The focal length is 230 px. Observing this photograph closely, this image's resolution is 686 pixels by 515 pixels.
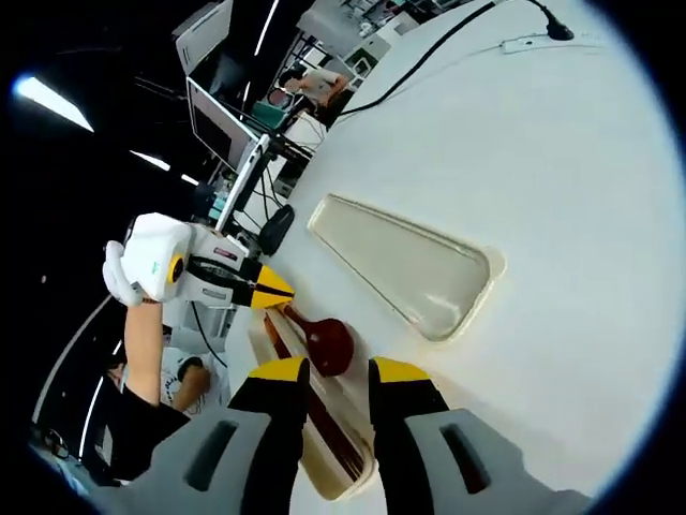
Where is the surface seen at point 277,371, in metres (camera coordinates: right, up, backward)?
(-0.029, -0.052, -0.091)

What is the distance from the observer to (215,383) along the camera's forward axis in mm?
632

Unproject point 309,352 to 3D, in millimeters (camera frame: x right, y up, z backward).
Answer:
(-22, -69, -154)

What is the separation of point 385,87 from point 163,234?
1.431 ft

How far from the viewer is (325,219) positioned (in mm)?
279

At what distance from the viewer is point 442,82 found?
197 millimetres

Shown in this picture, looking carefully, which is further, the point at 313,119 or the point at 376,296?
the point at 313,119

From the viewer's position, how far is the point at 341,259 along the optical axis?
21.2cm

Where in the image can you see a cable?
(417, 67)

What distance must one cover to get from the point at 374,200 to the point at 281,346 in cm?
16.9

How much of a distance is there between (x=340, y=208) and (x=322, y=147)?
0.298 m

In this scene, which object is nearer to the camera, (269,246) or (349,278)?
(349,278)

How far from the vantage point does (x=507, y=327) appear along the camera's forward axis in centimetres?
7.7

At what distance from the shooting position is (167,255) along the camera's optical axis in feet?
0.459

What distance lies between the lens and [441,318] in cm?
10.8

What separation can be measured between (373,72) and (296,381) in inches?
28.09

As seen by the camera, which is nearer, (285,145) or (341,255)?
(341,255)

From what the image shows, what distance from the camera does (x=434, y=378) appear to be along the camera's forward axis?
0.095 m
